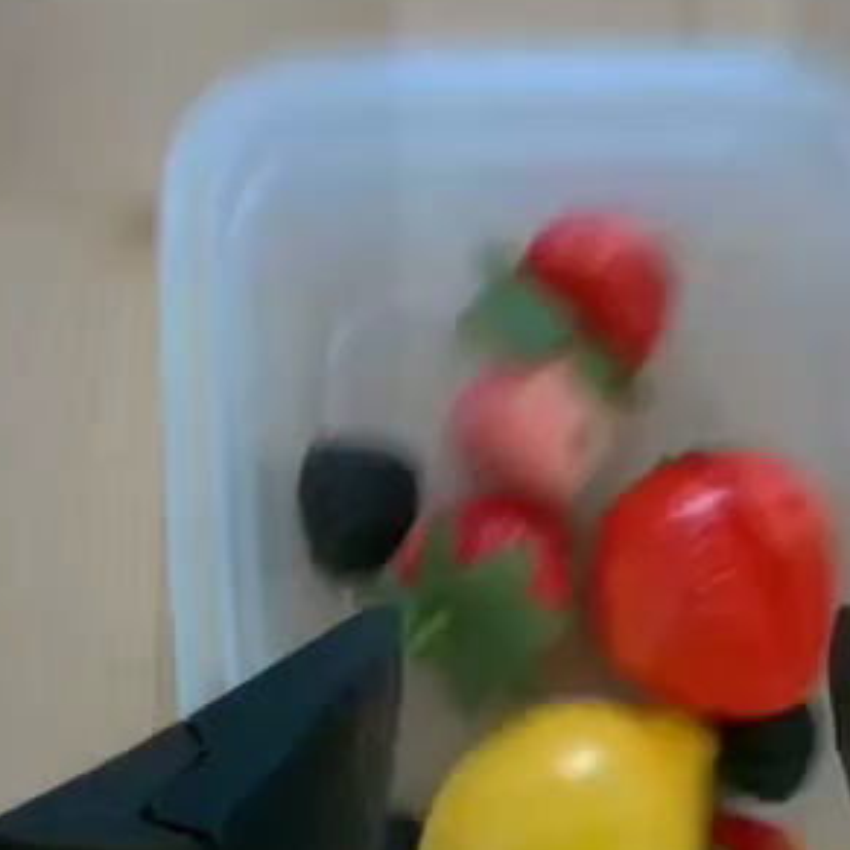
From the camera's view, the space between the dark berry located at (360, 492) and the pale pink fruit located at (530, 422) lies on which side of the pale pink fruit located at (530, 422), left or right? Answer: Left
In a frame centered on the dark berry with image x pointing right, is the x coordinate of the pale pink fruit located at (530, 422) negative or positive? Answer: Positive
